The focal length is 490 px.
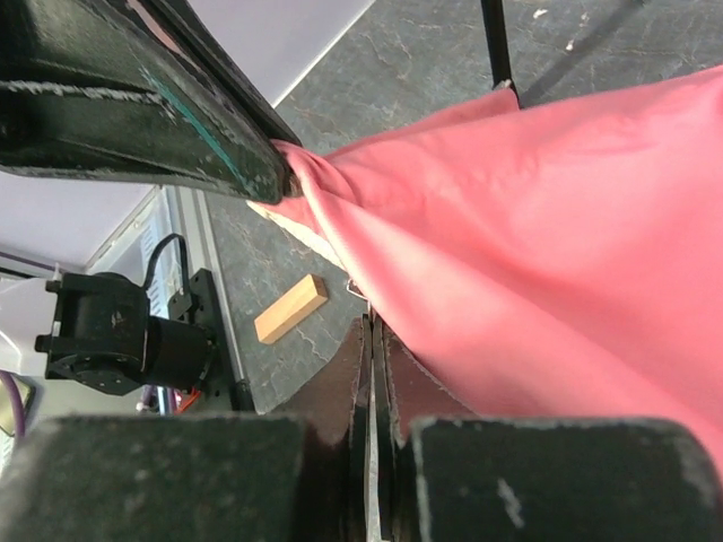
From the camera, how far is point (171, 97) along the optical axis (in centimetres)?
11.8

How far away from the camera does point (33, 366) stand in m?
0.358

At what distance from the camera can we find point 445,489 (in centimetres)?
3.1

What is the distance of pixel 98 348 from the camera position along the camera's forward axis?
1.215 feet

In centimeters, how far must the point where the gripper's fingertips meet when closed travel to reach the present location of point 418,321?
2.9

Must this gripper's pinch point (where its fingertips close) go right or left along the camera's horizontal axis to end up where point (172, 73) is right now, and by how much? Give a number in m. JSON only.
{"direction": "left", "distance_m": 0.047}

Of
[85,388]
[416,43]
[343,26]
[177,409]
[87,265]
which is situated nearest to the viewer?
[416,43]

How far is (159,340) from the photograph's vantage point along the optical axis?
0.431 meters

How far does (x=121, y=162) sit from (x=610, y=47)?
0.326 metres

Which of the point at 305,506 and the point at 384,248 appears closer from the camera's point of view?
the point at 305,506

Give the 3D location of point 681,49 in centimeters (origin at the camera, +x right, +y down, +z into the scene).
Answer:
(19.9, -13.8, 29.3)

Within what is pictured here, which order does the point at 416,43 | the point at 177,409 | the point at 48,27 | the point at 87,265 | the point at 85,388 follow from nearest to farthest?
the point at 48,27 < the point at 416,43 < the point at 177,409 < the point at 85,388 < the point at 87,265

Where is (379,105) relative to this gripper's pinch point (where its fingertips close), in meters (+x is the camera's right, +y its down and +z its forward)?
(0.013, -0.171, 0.304)

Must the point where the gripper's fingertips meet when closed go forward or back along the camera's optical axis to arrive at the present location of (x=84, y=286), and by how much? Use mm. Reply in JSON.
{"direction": "forward", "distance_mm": 235}

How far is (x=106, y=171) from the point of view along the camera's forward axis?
0.133 meters

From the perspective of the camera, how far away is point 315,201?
0.129 metres

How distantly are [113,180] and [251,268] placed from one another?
36.7cm

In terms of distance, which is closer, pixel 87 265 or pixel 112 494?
pixel 112 494

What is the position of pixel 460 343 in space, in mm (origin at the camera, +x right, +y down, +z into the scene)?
(25, 18, 122)

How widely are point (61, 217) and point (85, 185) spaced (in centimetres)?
6.3

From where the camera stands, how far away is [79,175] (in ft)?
0.437

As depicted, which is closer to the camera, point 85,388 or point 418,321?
point 418,321

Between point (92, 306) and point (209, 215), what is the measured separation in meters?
0.221

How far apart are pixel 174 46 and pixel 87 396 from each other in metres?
0.627

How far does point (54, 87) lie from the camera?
0.120 m

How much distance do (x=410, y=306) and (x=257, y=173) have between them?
0.052 metres

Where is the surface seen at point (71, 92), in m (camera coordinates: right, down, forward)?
(-0.070, -0.043, 0.120)
